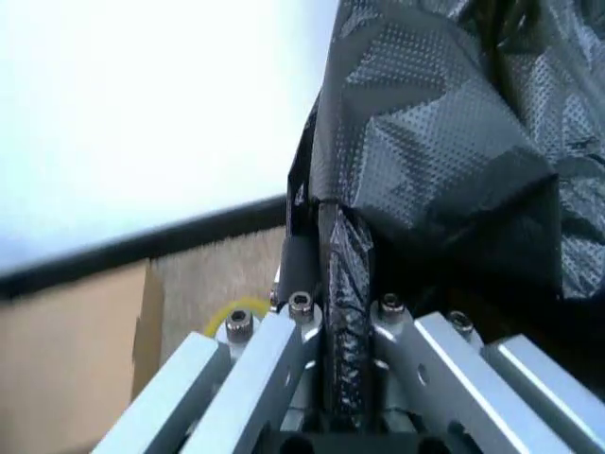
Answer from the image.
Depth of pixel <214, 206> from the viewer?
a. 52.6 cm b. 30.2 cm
a
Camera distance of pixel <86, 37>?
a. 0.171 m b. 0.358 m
b
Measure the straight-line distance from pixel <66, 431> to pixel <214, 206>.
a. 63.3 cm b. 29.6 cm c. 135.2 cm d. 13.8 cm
b
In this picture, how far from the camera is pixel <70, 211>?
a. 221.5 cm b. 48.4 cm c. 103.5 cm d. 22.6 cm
b
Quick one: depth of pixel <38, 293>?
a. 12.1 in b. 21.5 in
b
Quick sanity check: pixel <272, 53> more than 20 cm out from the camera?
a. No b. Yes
b
